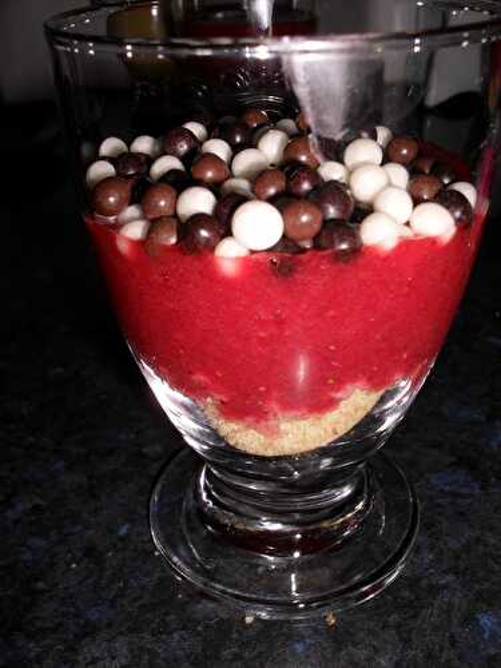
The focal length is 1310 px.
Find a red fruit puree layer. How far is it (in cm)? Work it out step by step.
Position in the image: (285, 318)
Edge pixels: (122, 323), (453, 313)
Apparent size = sqrt((453 - 122)^2 + (323 - 313)^2) = 331 px
True size: about 6.0 cm
Depth = focal length * true size / apparent size = 1310 * 6.0 / 331 = 23.7 cm
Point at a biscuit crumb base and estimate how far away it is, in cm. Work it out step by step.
Position in the image: (294, 428)
Edge pixels: (225, 438), (374, 405)
Apparent size = sqrt((374 - 225)^2 + (438 - 405)^2) = 153 px
True size: about 2.9 cm
Depth = focal length * true size / apparent size = 1310 * 2.9 / 153 = 24.8 cm
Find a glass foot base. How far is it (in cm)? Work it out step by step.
Position in the image: (297, 568)
Edge pixels: (155, 544), (409, 552)
Apparent size = sqrt((409 - 155)^2 + (552 - 544)^2) = 254 px
True size: about 5.2 cm
Depth = focal length * true size / apparent size = 1310 * 5.2 / 254 = 26.8 cm
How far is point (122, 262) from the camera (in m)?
0.24
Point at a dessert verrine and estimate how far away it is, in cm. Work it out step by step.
Position in the image: (282, 269)
Edge pixels: (95, 242), (461, 290)
Apparent size = sqrt((461 - 95)^2 + (290 - 242)^2) = 369 px
True size: about 6.6 cm
Depth = focal length * true size / apparent size = 1310 * 6.6 / 369 = 23.4 cm
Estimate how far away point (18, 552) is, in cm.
26.8
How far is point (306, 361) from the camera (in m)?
0.24
